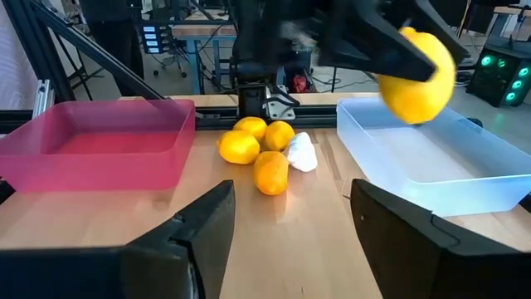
Question: Does the yellow lemon at x=238, y=145 lie on the left-hand or right-hand side of the gripper?
Answer: Left

Question: How far ahead, along the approach direction, is the orange fruit at x=271, y=164 from the gripper fingers?
Answer: 24.3 cm

Question: How far must the end effector move forward until its tips are level with the yellow lemon at x=238, y=145?
Answer: 30.4 cm

